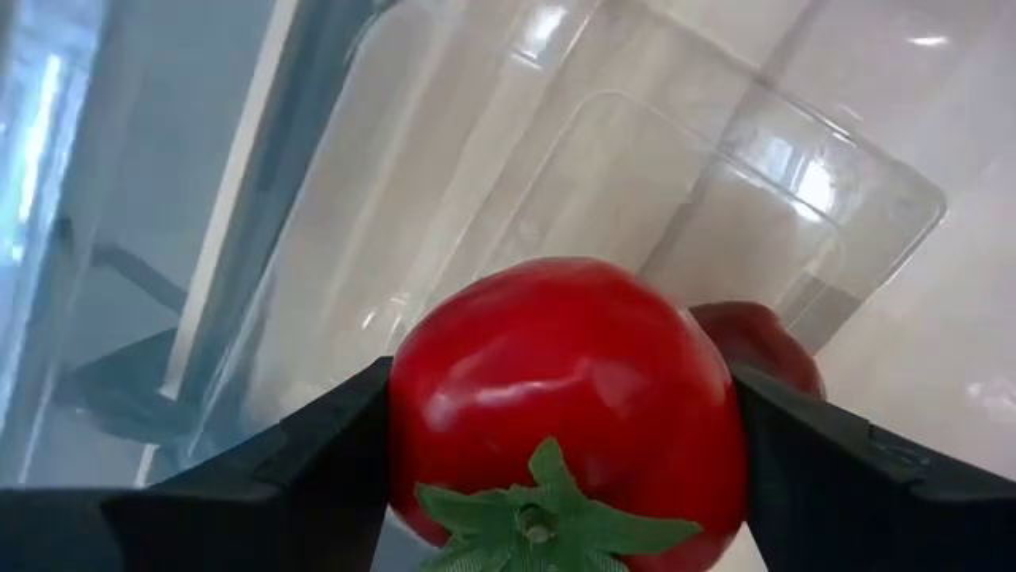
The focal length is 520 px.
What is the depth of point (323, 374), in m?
0.243
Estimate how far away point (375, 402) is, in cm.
8.5
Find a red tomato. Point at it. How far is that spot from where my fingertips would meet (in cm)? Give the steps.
Where the fingertips would meet: at (560, 380), depth ≈ 11.0 cm
Red tomato: at (556, 355), depth ≈ 7.9 cm
Ahead = object depth - fingertip depth = 7.9 - 11.0 = -3.1 cm
Right of the fingertips ≈ -0.3 cm
Down from the fingertips ≈ -0.9 cm
Straight-line distance = √(ahead² + right² + down²) = √((-3.1)² + (-0.3)² + (-0.9)²) = 3.2 cm
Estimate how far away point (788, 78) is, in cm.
16.9
